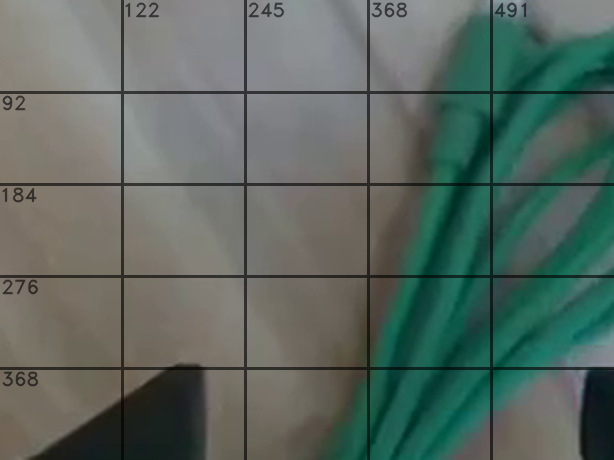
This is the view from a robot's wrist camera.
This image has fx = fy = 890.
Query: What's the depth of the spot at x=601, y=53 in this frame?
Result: It's about 12.5 cm away.
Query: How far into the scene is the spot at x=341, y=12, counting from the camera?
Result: Its depth is about 12.4 cm.
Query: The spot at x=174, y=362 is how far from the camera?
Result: Maybe 11.8 cm.
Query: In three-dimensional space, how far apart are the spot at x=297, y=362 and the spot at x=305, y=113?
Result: It comes to 3.4 cm.
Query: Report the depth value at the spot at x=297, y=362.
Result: The camera is 12.1 cm from the spot at x=297, y=362.
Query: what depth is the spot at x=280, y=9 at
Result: Depth: 12.3 cm.
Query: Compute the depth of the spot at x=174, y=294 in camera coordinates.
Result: Depth: 11.8 cm.
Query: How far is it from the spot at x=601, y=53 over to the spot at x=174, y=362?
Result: Best guess: 7.2 cm.
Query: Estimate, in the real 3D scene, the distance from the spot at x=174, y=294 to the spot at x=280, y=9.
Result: Close to 4.1 cm.
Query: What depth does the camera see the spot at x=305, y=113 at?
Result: That's 12.3 cm.
